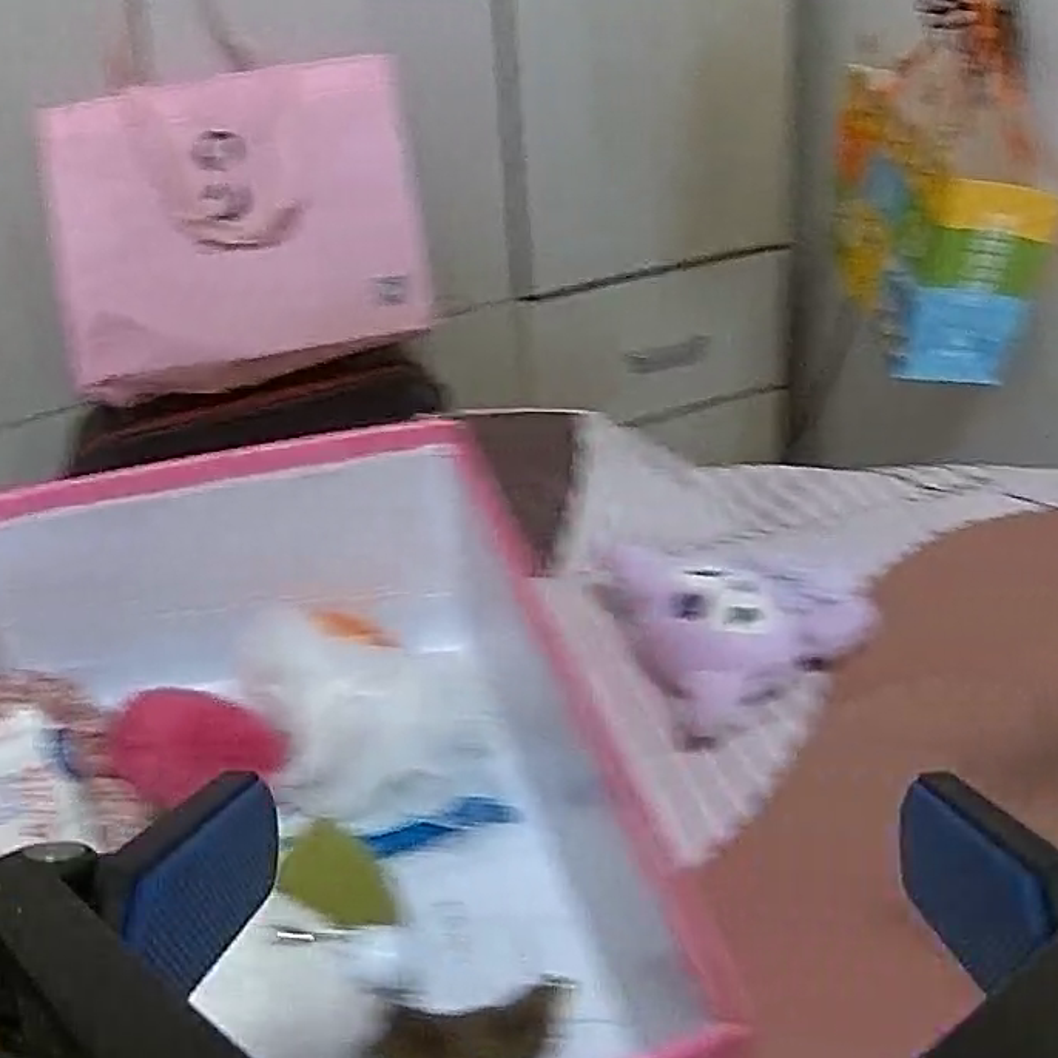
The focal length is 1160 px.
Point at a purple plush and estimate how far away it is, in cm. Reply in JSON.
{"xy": [722, 636], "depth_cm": 44.7}
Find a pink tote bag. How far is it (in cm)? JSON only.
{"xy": [235, 225], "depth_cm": 91.1}
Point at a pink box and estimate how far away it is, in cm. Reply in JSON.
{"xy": [114, 580], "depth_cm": 42.8}
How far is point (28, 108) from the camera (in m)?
0.885
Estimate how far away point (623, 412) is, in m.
1.338
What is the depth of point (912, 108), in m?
0.919
